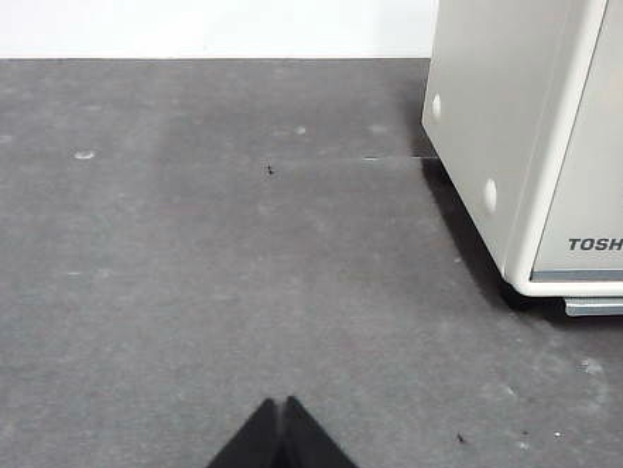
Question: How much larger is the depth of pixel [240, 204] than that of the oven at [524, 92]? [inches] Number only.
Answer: 5.7

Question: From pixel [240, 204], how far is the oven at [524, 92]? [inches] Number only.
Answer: 8.1

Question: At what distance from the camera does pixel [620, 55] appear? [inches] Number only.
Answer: 9.8

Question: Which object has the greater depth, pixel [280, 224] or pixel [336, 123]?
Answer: pixel [336, 123]

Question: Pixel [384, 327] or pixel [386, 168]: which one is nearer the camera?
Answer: pixel [384, 327]

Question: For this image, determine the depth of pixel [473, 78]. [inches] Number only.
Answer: 14.2

